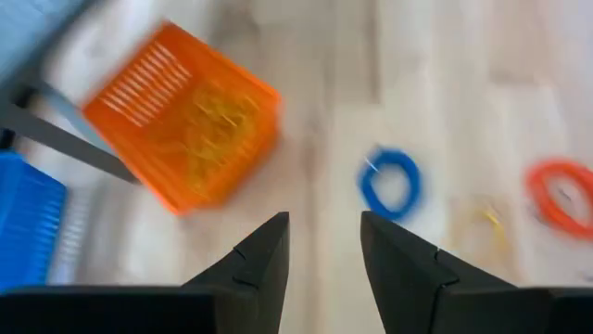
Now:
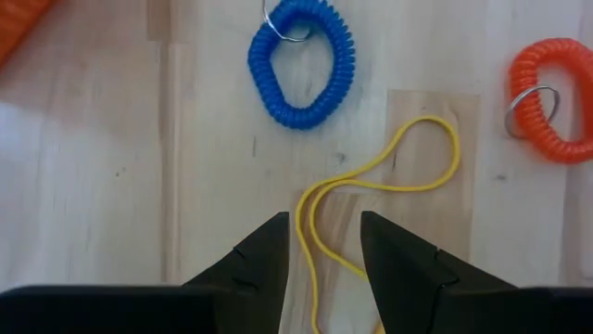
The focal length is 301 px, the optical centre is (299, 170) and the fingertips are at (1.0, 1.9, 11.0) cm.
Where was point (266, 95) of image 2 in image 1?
[371, 203]
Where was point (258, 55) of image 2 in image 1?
[363, 181]
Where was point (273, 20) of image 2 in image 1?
[371, 161]
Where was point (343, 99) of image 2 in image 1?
[419, 206]
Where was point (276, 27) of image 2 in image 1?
[373, 165]
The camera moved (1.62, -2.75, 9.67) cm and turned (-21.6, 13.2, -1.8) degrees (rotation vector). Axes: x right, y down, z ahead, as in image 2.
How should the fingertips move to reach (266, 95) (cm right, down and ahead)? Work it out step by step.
Same point in image 1: (371, 203)
Lens distortion: small
Without the rotation = (371, 203) rotated by (21.6, -13.2, 1.8) degrees = (301, 89)
Parallax in x = 301 - 266 = 35 px
Pixels from centre = 301 - 299 = 2 px
Depth = (focal length * move right - pixels from centre * move ahead) / parallax = (301 * 1.62 - 2 * 9.67) / 35 = (487.62 - 19.34) / 35 = 468.28 / 35 = 13.4 cm
Right of the camera = (x - centre x) * depth / focal length = (266 - 299) * 13.4 / 301 = -1.5 cm
Down from the camera = (y - centre y) * depth / focal length = (95 - 170) * 13.4 / 301 = -3.3 cm
Offset = (right, down, depth) - fingertips = (-1.5, -3.3, 13.4) - (1.0, 1.9, 11.0) = (-2.5, -5.2, 2.4) cm
Between the fingers? no
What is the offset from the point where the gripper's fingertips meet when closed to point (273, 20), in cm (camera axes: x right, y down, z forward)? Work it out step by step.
Same point in image 1: (371, 161)
Lens distortion: small
Without the rotation = (371, 161) rotated by (21.6, -13.2, 1.8) degrees = (305, 43)
Parallax in x = 305 - 273 = 32 px
Pixels from centre = 305 - 299 = 6 px
Depth = (focal length * move right - pixels from centre * move ahead) / parallax = (301 * 1.62 - 6 * 9.67) / 32 = (487.62 - 58.02) / 32 = 429.6 / 32 = 13.4 cm
Right of the camera = (x - centre x) * depth / focal length = (273 - 299) * 13.4 / 301 = -1.2 cm
Down from the camera = (y - centre y) * depth / focal length = (20 - 170) * 13.4 / 301 = -6.7 cm
Offset = (right, down, depth) - fingertips = (-1.2, -6.7, 13.4) - (1.0, 1.9, 11.0) = (-2.2, -8.6, 2.4) cm
Between the fingers? no
